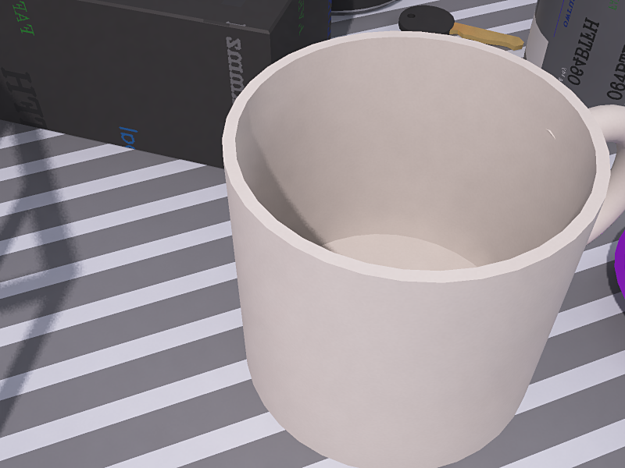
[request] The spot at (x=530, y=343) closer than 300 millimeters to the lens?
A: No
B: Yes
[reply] B
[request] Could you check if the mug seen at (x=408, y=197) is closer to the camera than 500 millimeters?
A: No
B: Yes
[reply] B
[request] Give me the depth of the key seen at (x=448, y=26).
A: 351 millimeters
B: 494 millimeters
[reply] A
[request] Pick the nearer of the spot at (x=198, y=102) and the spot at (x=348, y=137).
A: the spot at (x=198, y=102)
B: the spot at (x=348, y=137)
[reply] B
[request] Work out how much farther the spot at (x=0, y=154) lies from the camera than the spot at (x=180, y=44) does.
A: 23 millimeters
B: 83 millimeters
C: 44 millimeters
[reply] C
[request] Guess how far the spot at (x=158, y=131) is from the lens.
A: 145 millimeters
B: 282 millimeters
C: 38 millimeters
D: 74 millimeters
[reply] B
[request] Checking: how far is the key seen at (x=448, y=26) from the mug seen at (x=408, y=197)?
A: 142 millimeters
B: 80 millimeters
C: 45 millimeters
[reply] A
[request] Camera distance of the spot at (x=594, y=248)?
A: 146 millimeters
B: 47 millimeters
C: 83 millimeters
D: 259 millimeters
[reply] D
